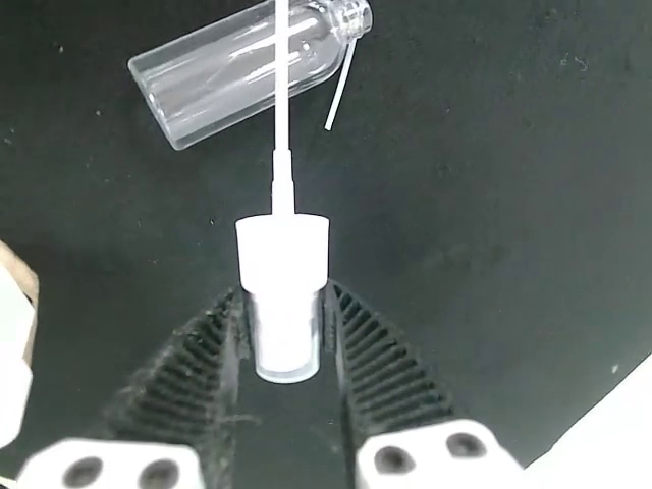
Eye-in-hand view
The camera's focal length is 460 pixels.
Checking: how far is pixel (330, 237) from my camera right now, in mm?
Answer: ~289 mm.
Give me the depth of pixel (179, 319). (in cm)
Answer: ~26.2 cm.
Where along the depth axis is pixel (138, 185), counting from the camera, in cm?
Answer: ~23.2 cm.
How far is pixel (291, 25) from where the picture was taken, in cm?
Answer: ~20.5 cm.
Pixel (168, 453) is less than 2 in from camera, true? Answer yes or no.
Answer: No.
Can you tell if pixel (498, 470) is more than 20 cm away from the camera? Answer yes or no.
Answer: No.
